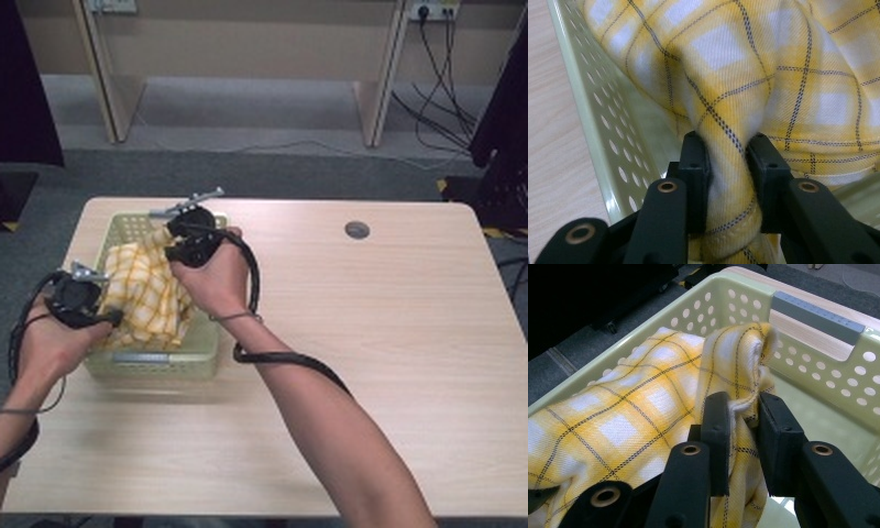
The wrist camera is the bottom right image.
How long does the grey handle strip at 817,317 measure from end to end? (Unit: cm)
about 7.6 cm
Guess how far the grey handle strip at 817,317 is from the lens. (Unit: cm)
about 18.7 cm
